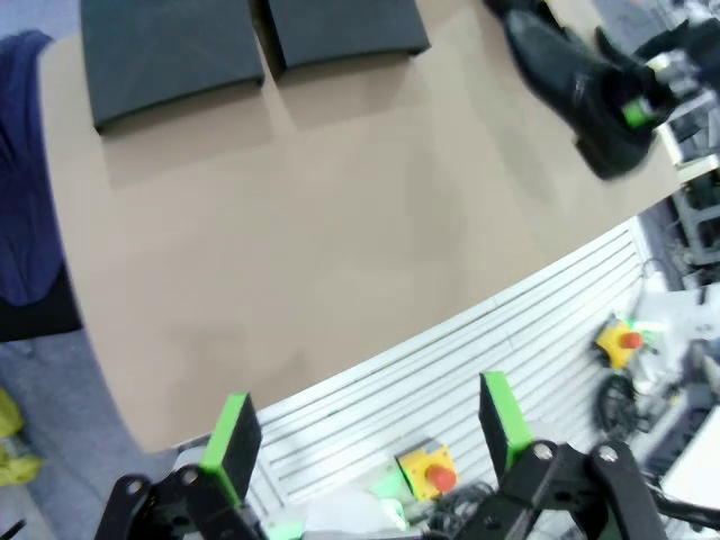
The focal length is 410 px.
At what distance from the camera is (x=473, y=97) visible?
1.950 feet

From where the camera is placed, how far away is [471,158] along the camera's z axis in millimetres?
577

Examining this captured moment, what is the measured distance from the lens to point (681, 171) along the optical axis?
3.362ft

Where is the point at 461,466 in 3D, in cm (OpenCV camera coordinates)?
(18.0, 33.9, 66.2)

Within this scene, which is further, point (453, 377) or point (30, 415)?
point (30, 415)

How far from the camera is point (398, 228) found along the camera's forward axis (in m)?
0.528

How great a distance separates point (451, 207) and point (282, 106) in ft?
0.881

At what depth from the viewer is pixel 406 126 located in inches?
21.69

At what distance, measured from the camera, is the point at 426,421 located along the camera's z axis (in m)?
0.655

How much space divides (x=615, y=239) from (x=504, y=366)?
44.8 cm

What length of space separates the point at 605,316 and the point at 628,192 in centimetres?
28.1

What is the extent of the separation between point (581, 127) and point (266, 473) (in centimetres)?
65.3

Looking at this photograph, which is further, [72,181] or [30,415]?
[30,415]

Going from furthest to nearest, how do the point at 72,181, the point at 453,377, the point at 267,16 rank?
the point at 453,377 → the point at 267,16 → the point at 72,181

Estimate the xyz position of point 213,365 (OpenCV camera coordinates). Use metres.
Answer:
(-0.170, 0.102, 0.443)

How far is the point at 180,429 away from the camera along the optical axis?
1.384 ft

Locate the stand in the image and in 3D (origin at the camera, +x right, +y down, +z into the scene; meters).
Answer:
(169, 45), at (-0.224, -0.270, 0.388)

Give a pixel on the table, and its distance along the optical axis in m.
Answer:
(339,225), 0.506 m

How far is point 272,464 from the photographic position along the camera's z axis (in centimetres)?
57.8
